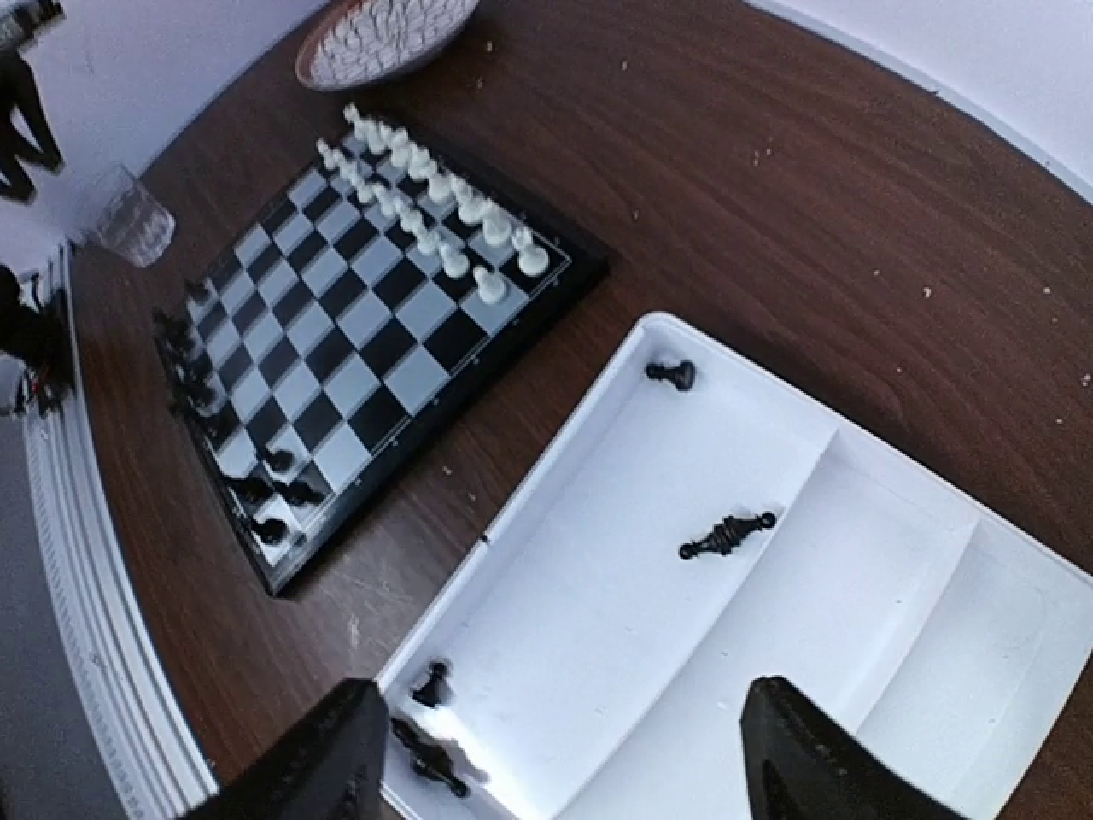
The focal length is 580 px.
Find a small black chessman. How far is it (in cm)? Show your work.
Position in the image: (730, 533)
Opposite edges: (688, 559), (764, 513)
Size in the image = √((764 − 688)² + (559 − 513)²) = 89 px
True size ≈ 4.2 cm
Distance = focal length × true size / size in the image = 580 × 4.2 / 89 = 27.4 cm
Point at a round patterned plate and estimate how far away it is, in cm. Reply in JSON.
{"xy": [369, 41], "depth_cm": 50.3}
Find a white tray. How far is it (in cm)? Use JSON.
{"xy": [605, 656], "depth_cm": 26.1}
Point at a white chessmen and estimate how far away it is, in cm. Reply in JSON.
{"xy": [490, 282], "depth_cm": 32.2}
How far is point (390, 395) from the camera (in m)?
0.329
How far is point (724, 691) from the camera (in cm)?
24.0
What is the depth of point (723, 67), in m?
0.372
